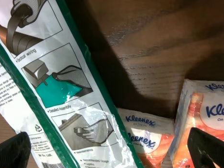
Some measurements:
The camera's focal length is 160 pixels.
The lateral offset of the Kleenex packs at (223, 111) from the gripper fingertips is 7.8 cm right.
The forward distance from the fingertips along the tool axis to the Kleenex packs at (223, 111) is 1.6 cm.
